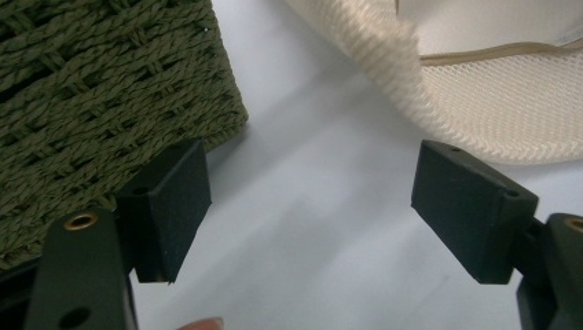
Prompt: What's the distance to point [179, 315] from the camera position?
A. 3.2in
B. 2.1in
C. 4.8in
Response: C

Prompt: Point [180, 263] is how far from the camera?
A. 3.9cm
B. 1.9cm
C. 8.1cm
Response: C

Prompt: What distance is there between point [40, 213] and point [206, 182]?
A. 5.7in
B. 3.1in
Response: B

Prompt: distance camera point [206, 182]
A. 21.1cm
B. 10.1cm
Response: B

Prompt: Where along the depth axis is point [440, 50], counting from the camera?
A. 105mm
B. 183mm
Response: B

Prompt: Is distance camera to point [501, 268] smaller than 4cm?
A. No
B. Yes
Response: A

